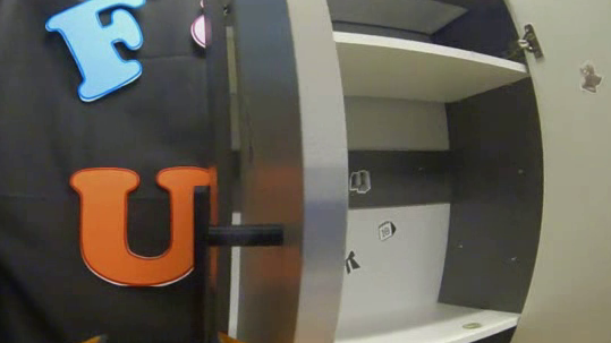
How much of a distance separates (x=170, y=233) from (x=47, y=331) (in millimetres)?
416

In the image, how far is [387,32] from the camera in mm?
692

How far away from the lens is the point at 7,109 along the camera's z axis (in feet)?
1.974

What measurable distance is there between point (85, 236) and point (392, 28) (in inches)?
32.48

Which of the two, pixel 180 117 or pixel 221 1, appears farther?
pixel 180 117

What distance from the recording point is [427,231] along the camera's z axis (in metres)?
0.719

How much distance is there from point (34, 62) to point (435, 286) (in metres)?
1.079

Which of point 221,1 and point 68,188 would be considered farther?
point 68,188

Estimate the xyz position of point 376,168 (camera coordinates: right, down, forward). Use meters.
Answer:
(0.138, -0.008, 0.684)

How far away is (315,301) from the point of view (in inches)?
5.48

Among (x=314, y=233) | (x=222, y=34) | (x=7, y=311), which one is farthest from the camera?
(x=7, y=311)

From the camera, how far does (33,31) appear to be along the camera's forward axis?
636 mm

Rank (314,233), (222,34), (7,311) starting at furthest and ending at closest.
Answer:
(7,311) → (222,34) → (314,233)

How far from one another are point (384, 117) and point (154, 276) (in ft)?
2.015

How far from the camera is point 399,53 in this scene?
419 mm

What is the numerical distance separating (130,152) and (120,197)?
11.6cm

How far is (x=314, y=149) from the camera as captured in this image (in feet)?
0.471

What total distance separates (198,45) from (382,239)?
2.042ft

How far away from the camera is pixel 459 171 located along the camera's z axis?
2.318 feet

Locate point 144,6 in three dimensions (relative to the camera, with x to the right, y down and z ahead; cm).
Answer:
(-35.5, -47.0, 74.0)

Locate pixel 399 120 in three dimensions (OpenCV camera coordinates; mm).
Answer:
(192, -110, 702)

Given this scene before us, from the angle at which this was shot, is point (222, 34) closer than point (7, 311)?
Yes

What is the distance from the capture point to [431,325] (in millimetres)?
579
